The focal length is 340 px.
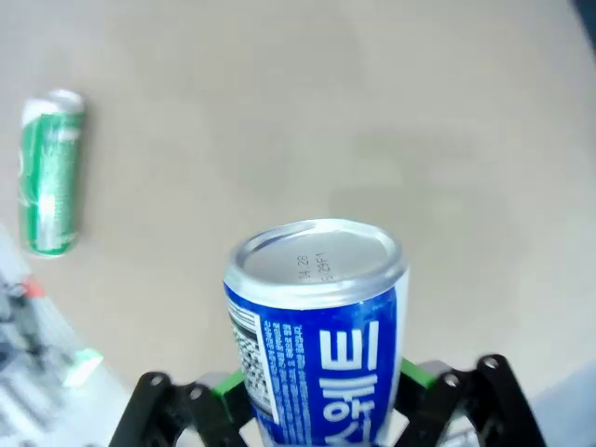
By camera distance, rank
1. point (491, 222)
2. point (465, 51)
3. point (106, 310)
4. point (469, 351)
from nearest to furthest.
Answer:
point (465, 51)
point (491, 222)
point (469, 351)
point (106, 310)

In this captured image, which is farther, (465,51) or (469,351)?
(469,351)

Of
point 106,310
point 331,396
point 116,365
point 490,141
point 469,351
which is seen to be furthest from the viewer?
point 116,365

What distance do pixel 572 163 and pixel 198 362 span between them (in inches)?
14.28

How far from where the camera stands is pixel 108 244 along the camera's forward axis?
258 millimetres

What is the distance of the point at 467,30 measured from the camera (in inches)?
6.41

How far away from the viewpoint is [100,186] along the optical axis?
0.237 metres

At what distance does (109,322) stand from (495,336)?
36.9cm

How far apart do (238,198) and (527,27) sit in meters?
0.231

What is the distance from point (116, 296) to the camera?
0.282m

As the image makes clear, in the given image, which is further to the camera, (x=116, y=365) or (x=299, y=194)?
(x=116, y=365)

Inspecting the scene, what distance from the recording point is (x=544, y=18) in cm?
14.7

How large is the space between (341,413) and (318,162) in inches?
6.16

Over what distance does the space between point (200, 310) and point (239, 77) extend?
187mm

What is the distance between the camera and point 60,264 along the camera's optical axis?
0.918 feet

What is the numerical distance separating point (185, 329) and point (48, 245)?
0.464 feet

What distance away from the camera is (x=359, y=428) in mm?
88

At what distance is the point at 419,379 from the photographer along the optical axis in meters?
0.100

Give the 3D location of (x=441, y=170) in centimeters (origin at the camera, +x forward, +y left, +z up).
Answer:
(20.2, -8.9, 3.9)

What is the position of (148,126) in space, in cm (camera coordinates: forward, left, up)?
(21.2, 10.8, 7.4)

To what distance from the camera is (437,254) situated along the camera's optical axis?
225 millimetres

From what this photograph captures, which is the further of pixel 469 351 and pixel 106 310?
pixel 106 310

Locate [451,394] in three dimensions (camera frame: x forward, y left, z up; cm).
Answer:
(8.4, -4.3, -4.7)
